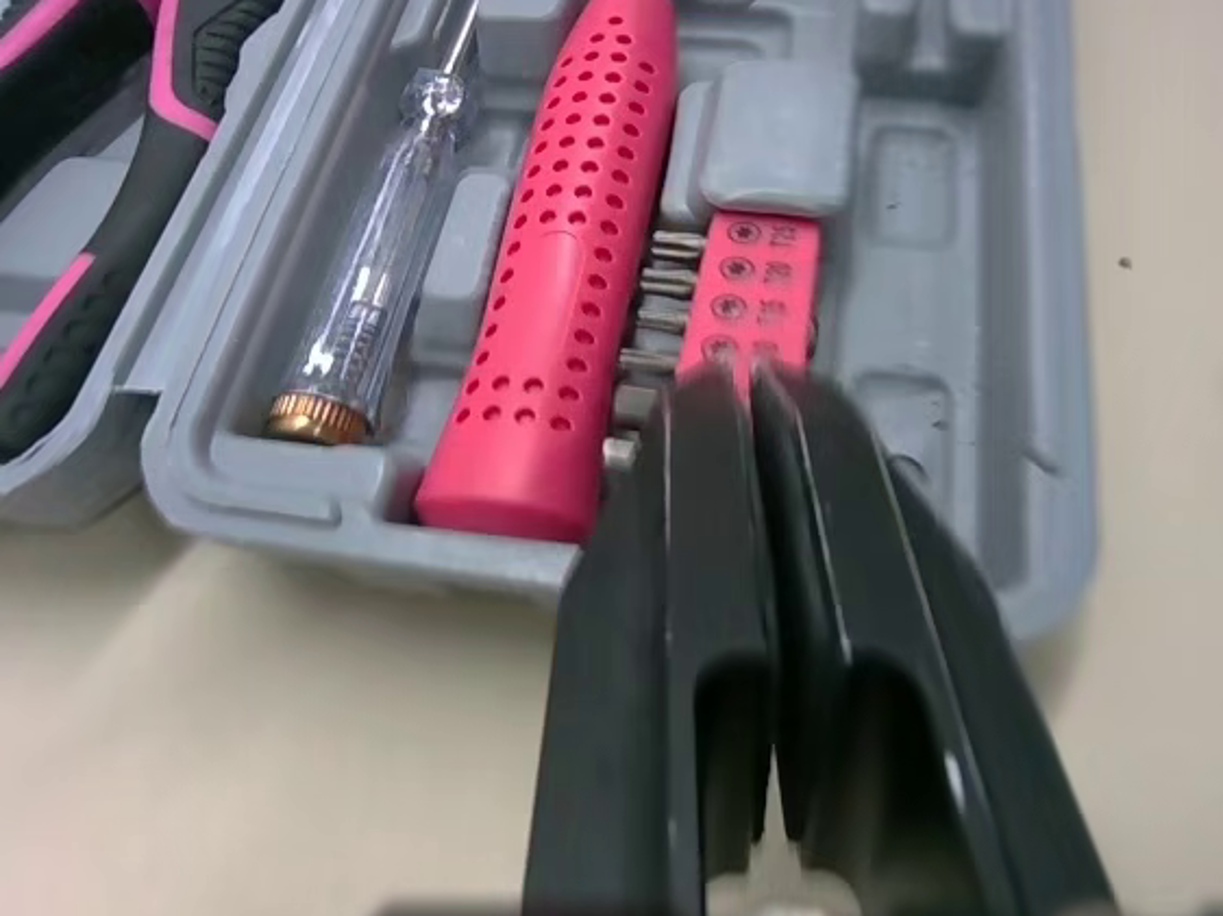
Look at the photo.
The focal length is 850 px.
### I'd like to know the width of the pink bit holder. I need it in centimeters. Reply in plain English.
It's about 1.7 centimetres across.

### Give the depth of the pink bit holder relative to the camera. I need it in centimeters. Reply in plain English.
Estimated at 11.4 centimetres.

